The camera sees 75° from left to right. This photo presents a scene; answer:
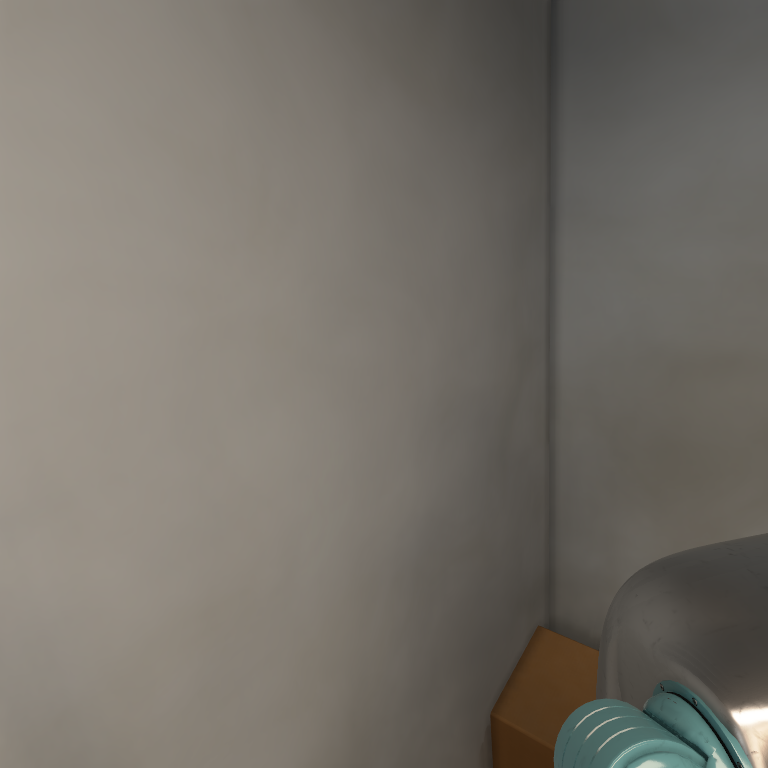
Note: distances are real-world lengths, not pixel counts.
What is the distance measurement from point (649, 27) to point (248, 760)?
64.51 inches

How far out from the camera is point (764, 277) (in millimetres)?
1175

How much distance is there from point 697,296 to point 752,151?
1.095ft

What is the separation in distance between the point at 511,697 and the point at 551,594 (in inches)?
16.63

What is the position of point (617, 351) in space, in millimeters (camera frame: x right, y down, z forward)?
(666, -93, 1435)

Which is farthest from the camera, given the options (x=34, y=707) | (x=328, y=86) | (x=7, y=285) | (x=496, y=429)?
(x=496, y=429)

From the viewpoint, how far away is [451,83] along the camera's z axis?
94.2 cm

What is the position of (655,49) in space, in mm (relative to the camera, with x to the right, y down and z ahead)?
(621, -765, 1151)

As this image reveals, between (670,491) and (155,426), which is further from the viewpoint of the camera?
(670,491)

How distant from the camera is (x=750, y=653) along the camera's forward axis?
1.259 ft

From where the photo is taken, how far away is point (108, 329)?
1.677ft

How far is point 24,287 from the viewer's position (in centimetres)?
44.9

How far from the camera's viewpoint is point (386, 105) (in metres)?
0.80

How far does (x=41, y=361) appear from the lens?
468mm

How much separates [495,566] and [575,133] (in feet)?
3.91

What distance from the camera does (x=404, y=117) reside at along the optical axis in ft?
2.77

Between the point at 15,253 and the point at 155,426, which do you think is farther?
the point at 155,426

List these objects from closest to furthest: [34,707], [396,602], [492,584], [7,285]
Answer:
[7,285]
[34,707]
[396,602]
[492,584]

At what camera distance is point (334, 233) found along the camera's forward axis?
74.9 centimetres

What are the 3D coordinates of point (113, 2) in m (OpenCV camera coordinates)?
(-0.256, -0.361, 0.476)

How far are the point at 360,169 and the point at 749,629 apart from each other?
725 mm

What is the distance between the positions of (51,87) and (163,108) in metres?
0.11
